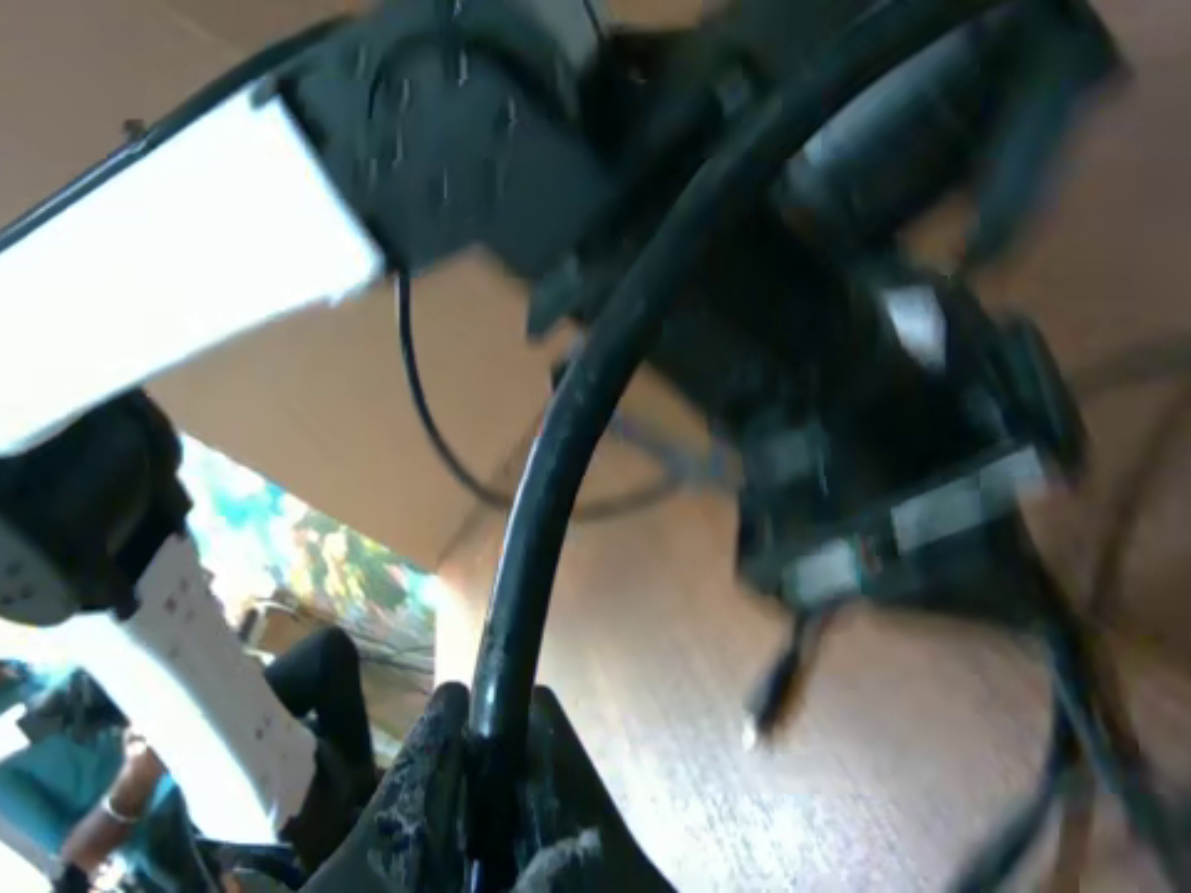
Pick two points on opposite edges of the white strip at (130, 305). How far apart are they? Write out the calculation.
Actual span: about 4.8 cm
Edge pixels: (68, 209), (169, 365)
Apparent span = sqrt((169 - 68)^2 + (365 - 209)^2) = 186 px
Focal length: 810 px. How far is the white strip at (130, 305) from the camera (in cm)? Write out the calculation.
Depth = focal length * actual span / apparent span = 810 * 4.8 / 186 = 20.9 cm
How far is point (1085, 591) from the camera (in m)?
0.28
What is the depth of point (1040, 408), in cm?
20.3
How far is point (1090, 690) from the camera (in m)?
0.26
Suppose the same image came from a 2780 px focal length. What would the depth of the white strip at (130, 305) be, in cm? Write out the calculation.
Depth = focal length * actual span / apparent span = 2780 * 4.8 / 186 = 71.7 cm
